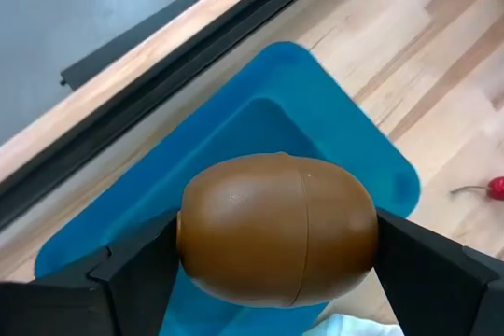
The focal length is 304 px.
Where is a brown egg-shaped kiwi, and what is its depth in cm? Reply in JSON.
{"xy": [277, 229], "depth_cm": 8.1}
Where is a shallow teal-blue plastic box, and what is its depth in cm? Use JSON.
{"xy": [327, 121], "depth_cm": 20.4}
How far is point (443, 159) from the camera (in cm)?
25.7
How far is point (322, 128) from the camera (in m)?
0.216
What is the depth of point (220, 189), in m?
0.086
